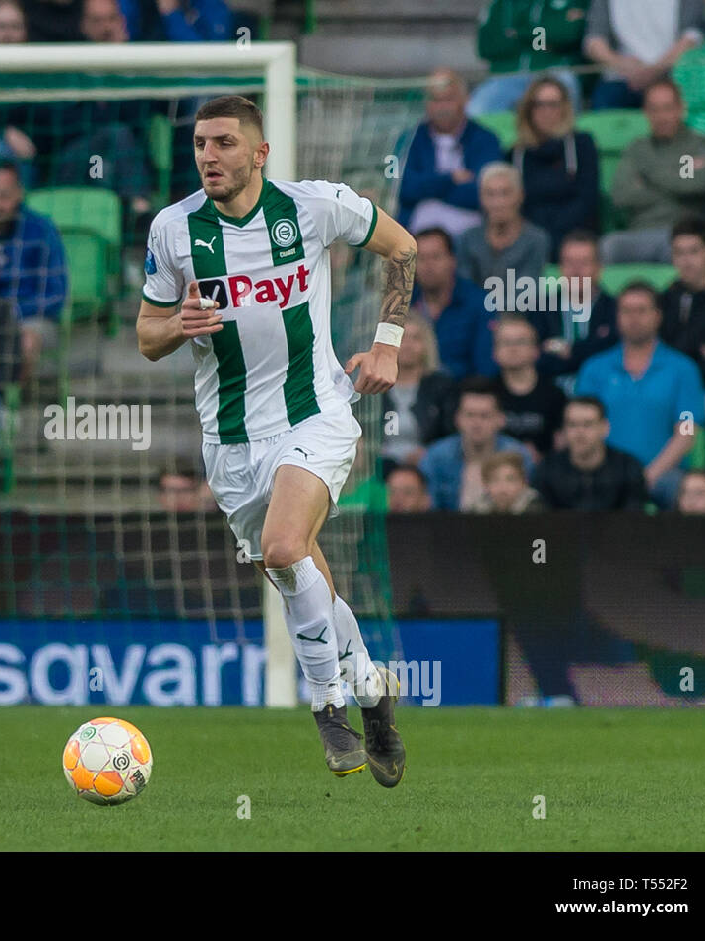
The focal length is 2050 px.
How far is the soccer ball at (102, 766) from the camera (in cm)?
613.7
